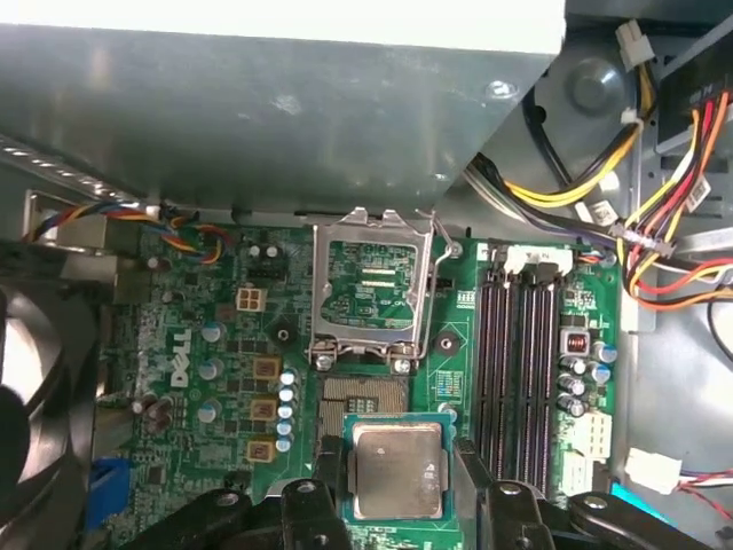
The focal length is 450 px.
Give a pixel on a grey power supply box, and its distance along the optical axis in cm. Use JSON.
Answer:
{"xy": [285, 115], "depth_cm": 10.1}

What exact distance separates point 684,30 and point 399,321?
0.640 ft

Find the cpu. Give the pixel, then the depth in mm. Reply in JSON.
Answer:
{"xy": [394, 468], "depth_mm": 154}

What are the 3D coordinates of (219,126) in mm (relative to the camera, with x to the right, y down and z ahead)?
(-36, -38, 109)

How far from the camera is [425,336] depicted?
0.200 meters

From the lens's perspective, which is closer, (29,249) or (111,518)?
(29,249)

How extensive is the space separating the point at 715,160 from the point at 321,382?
21.7cm

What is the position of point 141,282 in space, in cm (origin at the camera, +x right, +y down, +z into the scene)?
(-10.0, 0.1, 20.1)

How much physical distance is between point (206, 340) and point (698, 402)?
0.244 meters

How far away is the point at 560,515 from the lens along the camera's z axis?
0.355 ft

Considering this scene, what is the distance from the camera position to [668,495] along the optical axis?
0.725 feet

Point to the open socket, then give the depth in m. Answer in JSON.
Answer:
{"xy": [363, 397], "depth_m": 0.206}

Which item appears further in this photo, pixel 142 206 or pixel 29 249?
pixel 142 206

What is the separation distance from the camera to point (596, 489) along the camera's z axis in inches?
7.70

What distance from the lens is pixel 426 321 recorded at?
19.8 cm

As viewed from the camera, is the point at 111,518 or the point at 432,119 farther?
the point at 111,518

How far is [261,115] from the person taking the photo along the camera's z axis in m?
0.101

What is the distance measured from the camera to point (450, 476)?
0.508 feet

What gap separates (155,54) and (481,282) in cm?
16.2

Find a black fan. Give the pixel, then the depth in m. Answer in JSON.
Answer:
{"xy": [34, 390], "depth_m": 0.141}

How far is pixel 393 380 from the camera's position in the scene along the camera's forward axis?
8.10 inches
